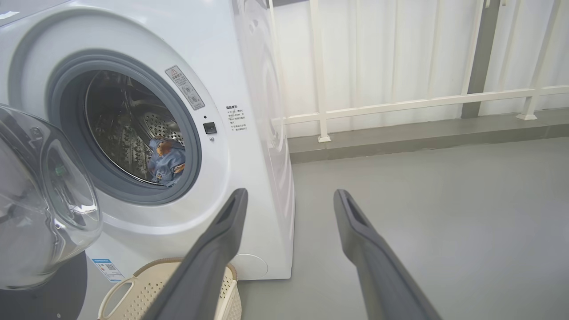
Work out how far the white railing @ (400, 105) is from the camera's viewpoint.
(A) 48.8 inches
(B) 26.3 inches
(A)
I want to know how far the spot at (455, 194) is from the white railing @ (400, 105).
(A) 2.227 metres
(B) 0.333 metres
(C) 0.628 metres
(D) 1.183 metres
(C)
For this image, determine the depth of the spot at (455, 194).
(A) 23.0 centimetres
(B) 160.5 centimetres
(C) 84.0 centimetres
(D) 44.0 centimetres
(C)
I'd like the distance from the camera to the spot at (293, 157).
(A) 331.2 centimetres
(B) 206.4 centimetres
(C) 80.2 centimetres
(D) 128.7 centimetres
(D)
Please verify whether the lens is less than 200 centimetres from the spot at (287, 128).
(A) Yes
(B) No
(A)
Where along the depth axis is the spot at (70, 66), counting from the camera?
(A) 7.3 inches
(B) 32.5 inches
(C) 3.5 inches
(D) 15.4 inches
(D)
